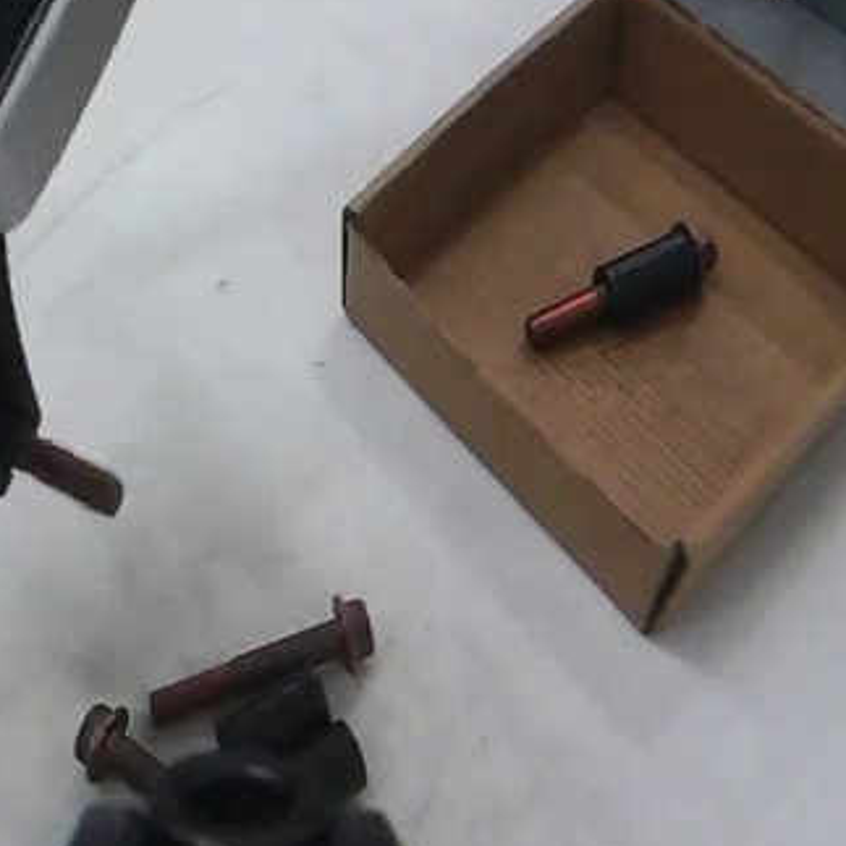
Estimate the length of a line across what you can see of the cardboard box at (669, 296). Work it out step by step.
True span ~ 13.3 cm
Opposite edges: (469, 96), (815, 442)
Span in pixels = sqrt((815 - 469)**2 + (442 - 96)**2) = 489 px
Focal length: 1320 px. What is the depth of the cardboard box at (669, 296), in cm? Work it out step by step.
Depth = focal length * true span / span in pixels = 1320 * 13.3 / 489 = 35.9 cm
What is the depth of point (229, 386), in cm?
39.4
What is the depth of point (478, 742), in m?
0.333
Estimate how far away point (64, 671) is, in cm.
35.3
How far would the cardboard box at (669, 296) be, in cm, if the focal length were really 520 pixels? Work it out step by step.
Depth = focal length * true span / span in pixels = 520 * 13.3 / 489 = 14.1 cm
